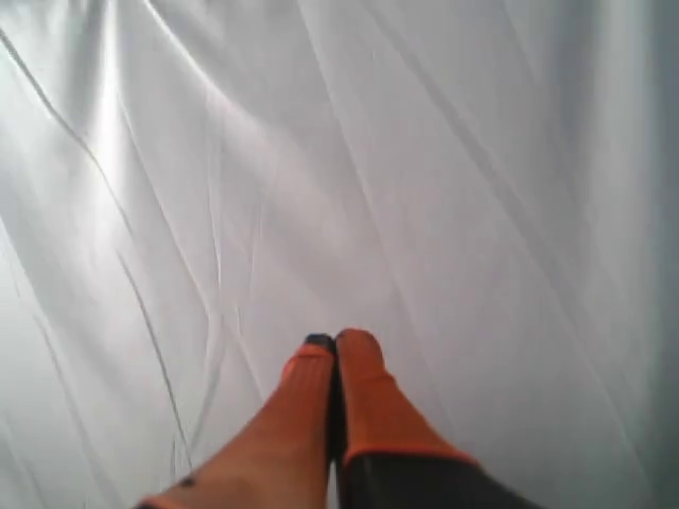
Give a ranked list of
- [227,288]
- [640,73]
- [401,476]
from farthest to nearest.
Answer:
[227,288] > [640,73] > [401,476]

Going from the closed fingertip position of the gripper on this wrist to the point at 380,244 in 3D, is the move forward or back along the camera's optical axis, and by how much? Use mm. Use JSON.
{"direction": "forward", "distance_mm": 589}

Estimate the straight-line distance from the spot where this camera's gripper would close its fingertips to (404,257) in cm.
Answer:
59.3

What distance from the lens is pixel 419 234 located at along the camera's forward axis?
0.700 meters

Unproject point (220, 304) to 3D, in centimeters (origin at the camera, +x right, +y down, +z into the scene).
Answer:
(-17.1, 10.4, 75.9)

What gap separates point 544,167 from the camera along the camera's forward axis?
26.30 inches

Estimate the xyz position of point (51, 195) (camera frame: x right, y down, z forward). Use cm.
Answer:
(-43.0, -5.7, 79.2)

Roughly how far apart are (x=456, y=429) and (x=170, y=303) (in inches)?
17.56

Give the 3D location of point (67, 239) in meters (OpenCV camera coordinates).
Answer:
(-0.408, 0.009, 0.794)

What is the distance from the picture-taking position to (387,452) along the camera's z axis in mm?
72

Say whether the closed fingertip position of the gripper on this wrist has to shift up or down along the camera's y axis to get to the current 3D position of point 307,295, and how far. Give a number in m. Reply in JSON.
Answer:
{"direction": "down", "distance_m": 0.055}

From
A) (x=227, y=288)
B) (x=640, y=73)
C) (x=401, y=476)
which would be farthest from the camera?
(x=227, y=288)

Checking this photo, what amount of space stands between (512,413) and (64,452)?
0.695 m

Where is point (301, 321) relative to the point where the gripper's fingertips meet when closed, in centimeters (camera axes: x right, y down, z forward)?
(-5.1, 9.4, 62.1)

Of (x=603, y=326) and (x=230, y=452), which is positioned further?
(x=603, y=326)

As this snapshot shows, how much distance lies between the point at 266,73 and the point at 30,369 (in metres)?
0.596

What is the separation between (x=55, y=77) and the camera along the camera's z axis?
0.770 metres

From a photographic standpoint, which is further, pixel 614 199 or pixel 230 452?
pixel 614 199

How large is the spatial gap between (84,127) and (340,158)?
0.382m

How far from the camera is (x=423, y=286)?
2.318ft

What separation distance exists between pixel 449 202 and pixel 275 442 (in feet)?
2.096

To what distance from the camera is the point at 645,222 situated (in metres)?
0.658

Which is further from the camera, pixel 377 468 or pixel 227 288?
pixel 227 288

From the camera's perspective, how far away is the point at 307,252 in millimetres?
727

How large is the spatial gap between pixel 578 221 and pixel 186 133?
53.9cm

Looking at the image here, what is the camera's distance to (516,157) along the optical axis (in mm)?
672

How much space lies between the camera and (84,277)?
0.796 metres
